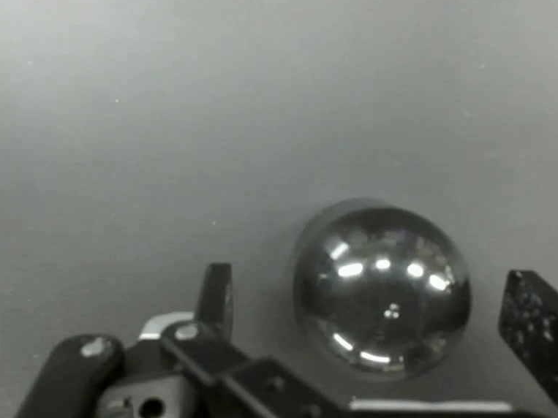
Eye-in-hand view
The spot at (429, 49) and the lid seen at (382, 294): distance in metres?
~0.092 m.
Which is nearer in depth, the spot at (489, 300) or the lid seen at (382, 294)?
The lid seen at (382, 294).
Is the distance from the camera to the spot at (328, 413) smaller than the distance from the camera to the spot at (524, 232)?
Yes.
